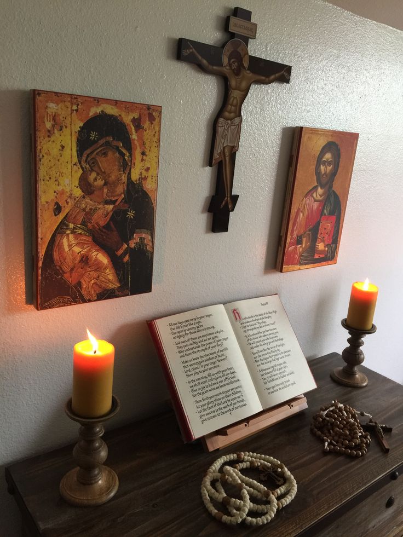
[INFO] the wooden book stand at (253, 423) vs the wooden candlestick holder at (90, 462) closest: the wooden candlestick holder
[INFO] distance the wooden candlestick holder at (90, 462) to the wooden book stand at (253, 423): 29.0 cm
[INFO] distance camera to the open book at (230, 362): 113.2 cm
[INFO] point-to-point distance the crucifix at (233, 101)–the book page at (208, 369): 42.9 cm
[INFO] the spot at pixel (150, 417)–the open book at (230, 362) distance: 16.3 cm
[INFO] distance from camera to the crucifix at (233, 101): 108.1 cm
